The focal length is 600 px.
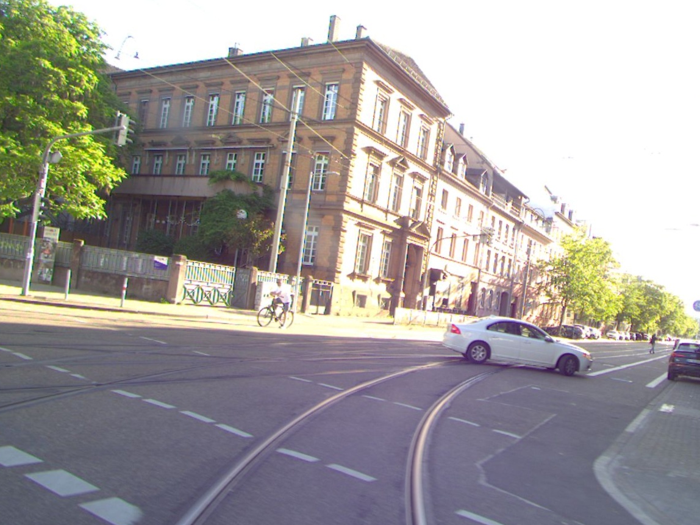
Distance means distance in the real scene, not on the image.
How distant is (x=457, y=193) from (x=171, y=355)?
1576 inches

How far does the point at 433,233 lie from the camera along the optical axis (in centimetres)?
4582

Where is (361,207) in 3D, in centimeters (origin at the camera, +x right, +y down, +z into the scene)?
(79, -321, 3707)

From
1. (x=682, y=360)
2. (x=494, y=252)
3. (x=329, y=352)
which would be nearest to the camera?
(x=329, y=352)

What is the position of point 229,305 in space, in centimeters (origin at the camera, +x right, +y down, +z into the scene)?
(-542, 192, 2887)

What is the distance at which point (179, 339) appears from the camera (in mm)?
13644

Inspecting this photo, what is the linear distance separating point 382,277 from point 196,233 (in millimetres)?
11577

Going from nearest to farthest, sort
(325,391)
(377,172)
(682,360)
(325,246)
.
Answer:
(325,391) → (682,360) → (325,246) → (377,172)

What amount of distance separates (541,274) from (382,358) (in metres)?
62.2

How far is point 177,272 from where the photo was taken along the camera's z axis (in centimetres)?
2588

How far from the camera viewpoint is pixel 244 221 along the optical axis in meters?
32.5

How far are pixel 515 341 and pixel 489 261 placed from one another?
39936 millimetres

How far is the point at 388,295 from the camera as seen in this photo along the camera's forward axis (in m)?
40.3

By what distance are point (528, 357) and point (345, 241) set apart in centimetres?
1954

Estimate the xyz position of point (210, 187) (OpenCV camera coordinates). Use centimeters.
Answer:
(-825, -432, 3862)

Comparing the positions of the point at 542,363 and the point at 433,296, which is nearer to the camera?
the point at 542,363

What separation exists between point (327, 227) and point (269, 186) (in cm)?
541

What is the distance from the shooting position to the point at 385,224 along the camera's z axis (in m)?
39.6

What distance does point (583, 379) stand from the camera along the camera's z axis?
55.0ft

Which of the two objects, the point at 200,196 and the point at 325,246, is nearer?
the point at 325,246

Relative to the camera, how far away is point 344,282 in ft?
119

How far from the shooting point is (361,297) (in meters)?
37.8

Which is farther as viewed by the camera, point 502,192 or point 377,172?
point 502,192
